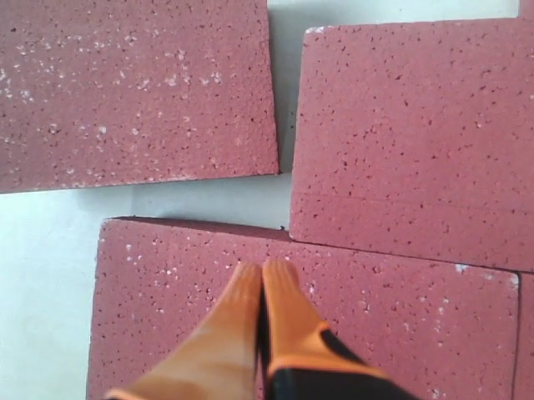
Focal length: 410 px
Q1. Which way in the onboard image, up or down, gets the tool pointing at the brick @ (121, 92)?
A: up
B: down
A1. A

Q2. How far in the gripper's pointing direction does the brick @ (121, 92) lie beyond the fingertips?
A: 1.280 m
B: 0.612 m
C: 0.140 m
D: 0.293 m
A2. C

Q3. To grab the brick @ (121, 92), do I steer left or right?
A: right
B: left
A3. B

